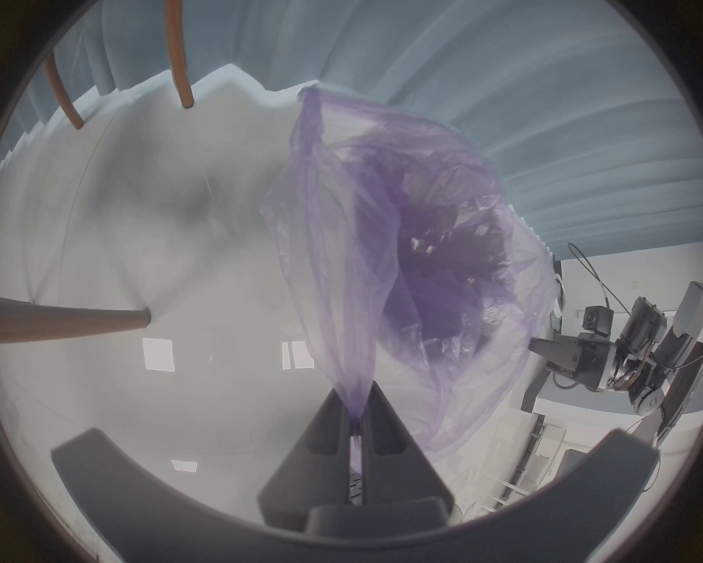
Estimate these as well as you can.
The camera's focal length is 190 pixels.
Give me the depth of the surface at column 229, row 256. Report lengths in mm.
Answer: The depth is 273 mm.
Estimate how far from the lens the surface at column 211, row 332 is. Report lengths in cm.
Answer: About 25.4 cm.
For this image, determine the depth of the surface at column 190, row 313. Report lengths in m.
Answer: 0.240 m or so.
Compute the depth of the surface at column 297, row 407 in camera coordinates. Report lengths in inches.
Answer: It's 12.0 in away.
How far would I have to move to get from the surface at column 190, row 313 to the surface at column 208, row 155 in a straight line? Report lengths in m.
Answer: 0.282 m
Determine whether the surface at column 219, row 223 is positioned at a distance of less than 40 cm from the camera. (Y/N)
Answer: Y
